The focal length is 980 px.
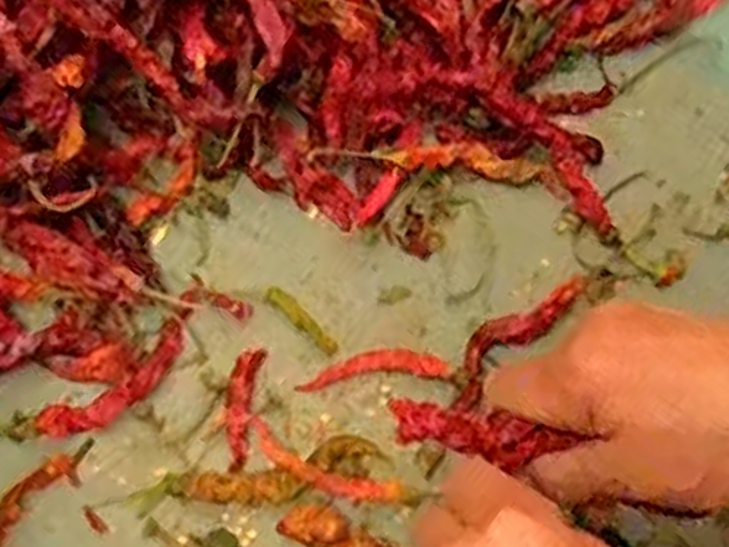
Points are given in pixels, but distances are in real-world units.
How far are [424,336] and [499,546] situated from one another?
177 millimetres

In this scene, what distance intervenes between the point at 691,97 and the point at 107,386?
31.0cm

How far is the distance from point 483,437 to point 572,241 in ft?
0.537

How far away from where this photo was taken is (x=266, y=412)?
0.419 meters

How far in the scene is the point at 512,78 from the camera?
458mm

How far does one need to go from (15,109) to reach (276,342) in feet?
0.484

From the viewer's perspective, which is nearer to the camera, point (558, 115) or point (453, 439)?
point (453, 439)

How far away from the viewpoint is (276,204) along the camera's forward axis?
0.455m

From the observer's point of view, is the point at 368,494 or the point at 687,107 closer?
the point at 368,494

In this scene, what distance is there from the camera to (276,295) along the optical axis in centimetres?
43.6

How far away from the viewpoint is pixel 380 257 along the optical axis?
0.448m

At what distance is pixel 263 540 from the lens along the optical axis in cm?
40.1

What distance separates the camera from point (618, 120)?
18.83 inches

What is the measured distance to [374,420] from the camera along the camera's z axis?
0.421 meters

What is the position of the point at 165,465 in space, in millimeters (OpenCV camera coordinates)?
(-85, 82, 411)

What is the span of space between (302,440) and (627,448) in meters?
0.168

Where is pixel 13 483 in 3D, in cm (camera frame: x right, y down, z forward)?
(-14.6, 8.7, 39.9)

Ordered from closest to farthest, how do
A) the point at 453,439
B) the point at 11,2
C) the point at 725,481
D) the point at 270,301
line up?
the point at 725,481
the point at 453,439
the point at 11,2
the point at 270,301

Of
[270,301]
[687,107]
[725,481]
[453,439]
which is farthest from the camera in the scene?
[687,107]

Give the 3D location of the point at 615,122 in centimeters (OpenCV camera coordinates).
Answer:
(12.0, -7.2, 47.8)

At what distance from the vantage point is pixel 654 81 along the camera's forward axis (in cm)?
48.8

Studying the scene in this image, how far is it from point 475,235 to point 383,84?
0.082m

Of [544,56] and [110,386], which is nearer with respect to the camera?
[110,386]
